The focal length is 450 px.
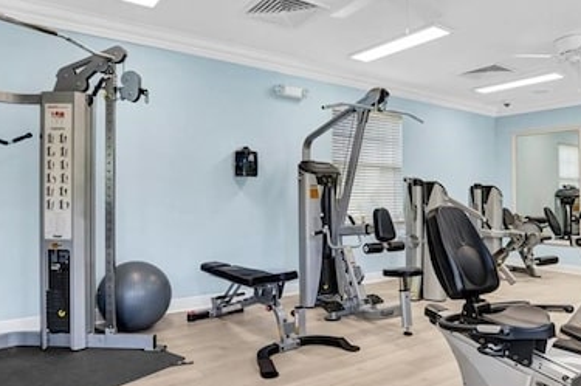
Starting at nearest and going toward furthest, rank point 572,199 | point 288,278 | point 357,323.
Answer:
point 288,278, point 357,323, point 572,199

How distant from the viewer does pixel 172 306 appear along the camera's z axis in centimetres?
437

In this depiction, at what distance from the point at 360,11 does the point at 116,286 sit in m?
3.01

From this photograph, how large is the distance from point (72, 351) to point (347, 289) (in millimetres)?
2259

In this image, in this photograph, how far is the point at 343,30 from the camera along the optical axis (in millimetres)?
4230

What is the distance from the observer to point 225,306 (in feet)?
12.5

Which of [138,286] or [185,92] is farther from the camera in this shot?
[185,92]

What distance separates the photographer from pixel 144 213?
4.20 meters

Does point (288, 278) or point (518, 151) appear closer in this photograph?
point (288, 278)

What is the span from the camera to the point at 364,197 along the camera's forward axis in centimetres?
597

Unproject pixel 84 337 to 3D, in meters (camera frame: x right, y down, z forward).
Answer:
(-1.48, 1.04, 3.31)

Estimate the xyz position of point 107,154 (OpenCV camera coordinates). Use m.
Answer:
(-1.37, -0.29, 3.45)

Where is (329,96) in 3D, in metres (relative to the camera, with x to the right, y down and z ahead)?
(0.49, -1.19, 5.59)

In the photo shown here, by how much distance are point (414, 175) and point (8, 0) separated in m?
5.09

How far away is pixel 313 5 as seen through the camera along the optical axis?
3.69 meters

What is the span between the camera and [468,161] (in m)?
7.32

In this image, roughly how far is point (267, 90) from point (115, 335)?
2.94 m

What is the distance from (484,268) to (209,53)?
137 inches

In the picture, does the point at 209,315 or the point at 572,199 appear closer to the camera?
the point at 209,315

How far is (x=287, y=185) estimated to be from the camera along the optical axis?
519cm

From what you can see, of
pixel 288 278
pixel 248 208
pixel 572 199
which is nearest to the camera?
pixel 288 278

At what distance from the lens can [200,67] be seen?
15.0 feet

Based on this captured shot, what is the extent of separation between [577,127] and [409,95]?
2.74 m
